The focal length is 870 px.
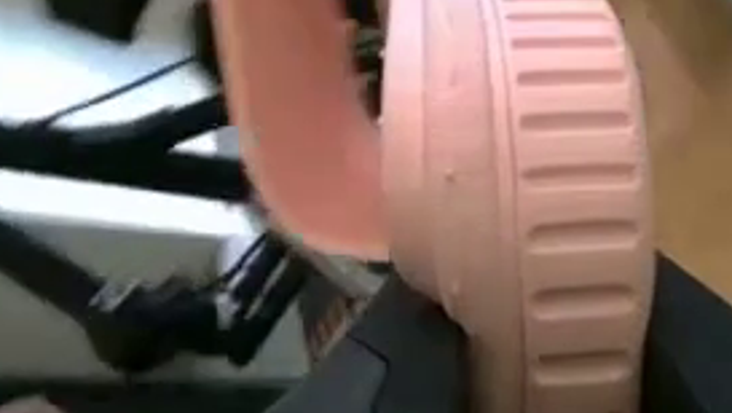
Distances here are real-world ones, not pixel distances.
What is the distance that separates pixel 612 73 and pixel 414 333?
3.0cm

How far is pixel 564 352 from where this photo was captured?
0.246ft

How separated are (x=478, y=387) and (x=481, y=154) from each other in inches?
0.82

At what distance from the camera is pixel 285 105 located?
0.15 meters

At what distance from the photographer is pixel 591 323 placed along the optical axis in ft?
0.24

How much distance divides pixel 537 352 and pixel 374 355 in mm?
14

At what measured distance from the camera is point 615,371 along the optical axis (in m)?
0.08

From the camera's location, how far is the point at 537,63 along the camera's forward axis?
0.08 metres

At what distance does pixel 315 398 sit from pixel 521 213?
0.078 feet

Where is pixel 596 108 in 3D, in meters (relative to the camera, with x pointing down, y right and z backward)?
(-0.009, 0.021, -0.077)

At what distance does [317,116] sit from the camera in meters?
0.15

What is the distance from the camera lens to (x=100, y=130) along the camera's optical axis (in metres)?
0.74

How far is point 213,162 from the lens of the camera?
30.52 inches

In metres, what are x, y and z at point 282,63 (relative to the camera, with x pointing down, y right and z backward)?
(-0.025, -0.014, -0.150)

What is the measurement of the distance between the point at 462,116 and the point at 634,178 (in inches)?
0.65

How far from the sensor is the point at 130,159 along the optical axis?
0.75 metres

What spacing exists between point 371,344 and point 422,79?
27 mm

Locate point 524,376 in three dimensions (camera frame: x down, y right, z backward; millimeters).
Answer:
(15, 14, -76)
